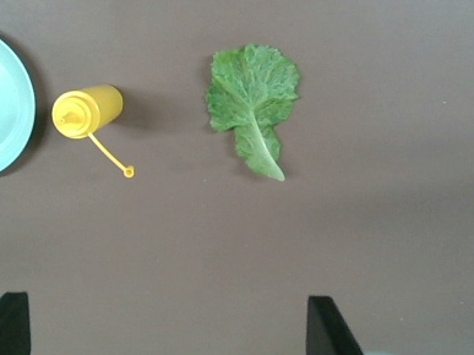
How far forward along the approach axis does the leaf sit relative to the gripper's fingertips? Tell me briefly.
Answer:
About 429 mm.
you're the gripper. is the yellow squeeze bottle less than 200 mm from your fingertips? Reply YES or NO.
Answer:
NO
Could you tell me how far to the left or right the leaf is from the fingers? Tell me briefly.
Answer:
For the leaf: 74 mm to the right.
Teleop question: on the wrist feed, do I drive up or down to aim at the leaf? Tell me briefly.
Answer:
Should be up.
